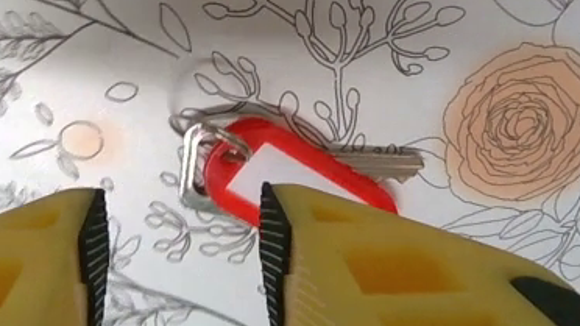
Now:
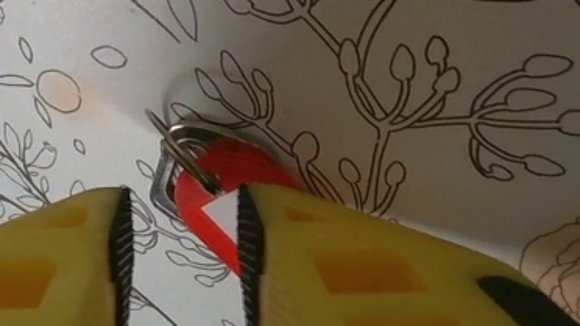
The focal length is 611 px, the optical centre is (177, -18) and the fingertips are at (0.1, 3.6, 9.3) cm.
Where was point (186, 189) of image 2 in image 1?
[211, 175]
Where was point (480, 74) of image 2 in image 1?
[385, 4]
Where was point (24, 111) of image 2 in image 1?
[50, 173]
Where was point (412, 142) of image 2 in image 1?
[357, 70]
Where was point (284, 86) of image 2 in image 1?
[263, 62]
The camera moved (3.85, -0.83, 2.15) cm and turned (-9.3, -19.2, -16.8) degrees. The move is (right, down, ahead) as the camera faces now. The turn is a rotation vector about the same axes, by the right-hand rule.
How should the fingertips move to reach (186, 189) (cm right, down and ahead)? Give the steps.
In image 1: (211, 175)
Lens distortion: small
Without the rotation = (211, 175) rotated by (9.3, 19.2, 16.8) degrees = (374, 111)
Shift in x = 374 - 186 = 188 px
Pixels from centre = 374 - 177 = 197 px
Depth = (focal length * move right - pixels from centre * move ahead) / shift = (611 * 3.85 - 197 * 2.15) / 188 = (2352.35 - 423.55) / 188 = 1928.8 / 188 = 10.3 cm
Right of the camera = (x - centre x) * depth / focal length = (186 - 177) * 10.3 / 611 = 0.2 cm
Down from the camera = (y - centre y) * depth / focal length = (189 - (-18)) * 10.3 / 611 = 3.5 cm
Offset = (right, down, depth) - fingertips = (0.2, 3.5, 10.3) - (0.1, 3.6, 9.3) = (0.1, -0.1, 1.0) cm
Is that point where the fingertips would close? maybe
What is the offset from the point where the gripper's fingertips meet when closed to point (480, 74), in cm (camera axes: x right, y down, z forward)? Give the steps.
In image 1: (385, 4)
Lens distortion: small
Without the rotation = (385, 4) rotated by (9.3, 19.2, 16.8) degrees = (647, 5)
Shift in x = 647 - 480 = 167 px
Pixels from centre = 647 - 177 = 470 px
Depth = (focal length * move right - pixels from centre * move ahead) / shift = (611 * 3.85 - 470 * 2.15) / 167 = (2352.35 - 1010.5) / 167 = 1341.85 / 167 = 8.0 cm
Right of the camera = (x - centre x) * depth / focal length = (480 - 177) * 8.0 / 611 = 4.0 cm
Down from the camera = (y - centre y) * depth / focal length = (74 - (-18)) * 8.0 / 611 = 1.2 cm
Offset = (right, down, depth) - fingertips = (4.0, 1.2, 8.0) - (0.1, 3.6, 9.3) = (3.9, -2.4, -1.3) cm
Is that point where the fingertips would close? no
